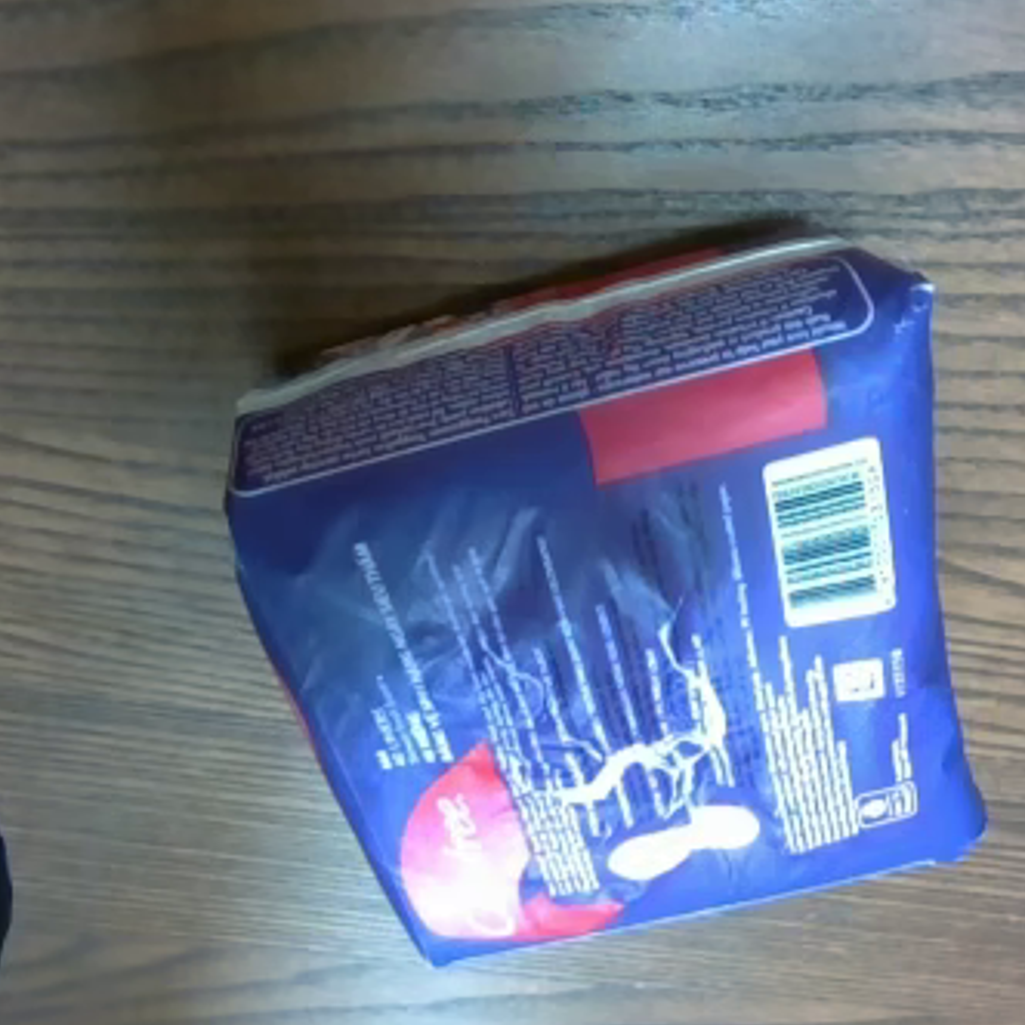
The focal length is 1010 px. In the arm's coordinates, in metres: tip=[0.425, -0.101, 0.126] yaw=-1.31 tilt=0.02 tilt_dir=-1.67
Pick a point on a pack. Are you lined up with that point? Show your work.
Pack: pixel (578, 501)
Going straight down, the gripper lands at: (494, 511)
Error right in the picture ~ 0.013 m
Error up in the picture ~ 0.002 m
Picture right, in the arm's axes = (cos(yaw), sin(yaw)) = (cos(-1.31), sin(-1.31)) = (0.258, -0.966)
Picture up, in the arm's axes = (-sin(yaw), cos(yaw)) = (0.966, 0.258)
Move = error right * picture right + error up * picture up = 0.013 * (0.258, -0.966) + 0.002 * (0.966, 0.258) = (0.005, -0.012) m
Target = tip + move = (0.425, -0.101) + (0.005, -0.012) = (0.430, -0.113) m
Length of the move = sqrt(0.005**2 + (-0.012)**2) = 0.013 m
Lined up (within 0.02 m)? 0.013 < 0.02, so yes
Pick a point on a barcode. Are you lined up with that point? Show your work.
Barcode: pixel (825, 486)
Going straight down, the gripper lands at: (494, 511)
Error right in the picture ~ 0.052 m
Error up in the picture ~ 0.005 m
Picture right, in the arm's axes = (cos(yaw), sin(yaw)) = (cos(-1.31), sin(-1.31)) = (0.258, -0.966)
Picture up, in the arm's axes = (-sin(yaw), cos(yaw)) = (0.966, 0.258)
Move = error right * picture right + error up * picture up = 0.052 * (0.258, -0.966) + 0.005 * (0.966, 0.258) = (0.018, -0.049) m
Target = tip + move = (0.425, -0.101) + (0.018, -0.049) = (0.443, -0.150) m
Length of the move = sqrt(0.018**2 + (-0.049)**2) = 0.052 m
Lined up (within 0.02 m)? 0.052 >= 0.02, so no
